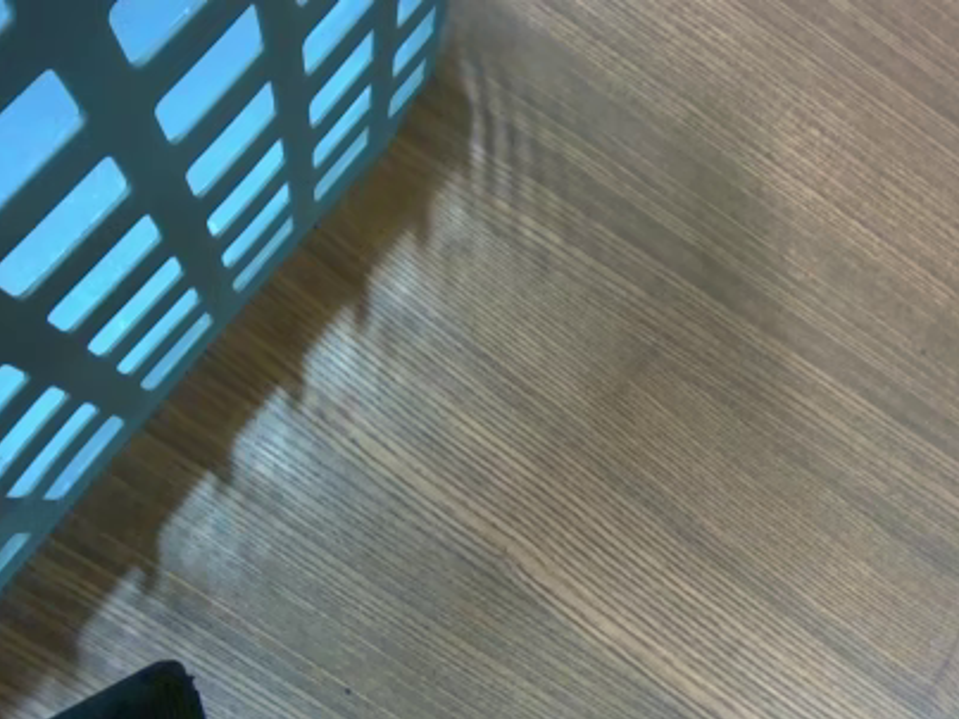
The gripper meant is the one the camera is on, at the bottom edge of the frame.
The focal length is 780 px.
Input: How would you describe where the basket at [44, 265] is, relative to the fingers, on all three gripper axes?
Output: It's 9.0 centimeters to the left, 4.1 centimeters up and 5.5 centimeters forward.
